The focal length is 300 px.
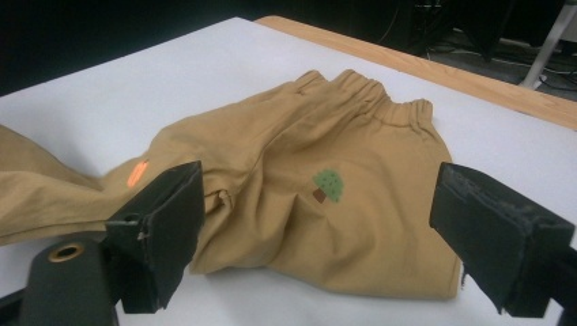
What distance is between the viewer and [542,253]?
0.196 feet

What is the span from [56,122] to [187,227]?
0.419 metres

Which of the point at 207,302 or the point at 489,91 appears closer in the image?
the point at 207,302

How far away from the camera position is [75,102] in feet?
1.382

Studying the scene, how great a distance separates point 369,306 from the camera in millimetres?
190

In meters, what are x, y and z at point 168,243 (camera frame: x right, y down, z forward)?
(-0.028, 0.019, 0.069)

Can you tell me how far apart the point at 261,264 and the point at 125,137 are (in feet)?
0.807

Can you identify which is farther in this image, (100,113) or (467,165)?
(100,113)

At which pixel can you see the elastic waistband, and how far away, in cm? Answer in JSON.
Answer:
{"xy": [380, 93], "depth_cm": 32.2}

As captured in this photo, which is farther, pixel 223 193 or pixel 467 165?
pixel 467 165

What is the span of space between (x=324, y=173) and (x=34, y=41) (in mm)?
565

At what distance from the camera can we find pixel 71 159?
326 millimetres

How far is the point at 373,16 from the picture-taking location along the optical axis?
1484 mm

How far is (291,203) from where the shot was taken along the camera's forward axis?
0.645ft

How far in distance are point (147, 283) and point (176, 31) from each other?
69.6 centimetres

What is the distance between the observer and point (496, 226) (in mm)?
68

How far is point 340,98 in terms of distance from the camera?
1.015 ft

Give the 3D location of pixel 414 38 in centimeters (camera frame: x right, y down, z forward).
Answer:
(73.4, -72.2, 171.0)
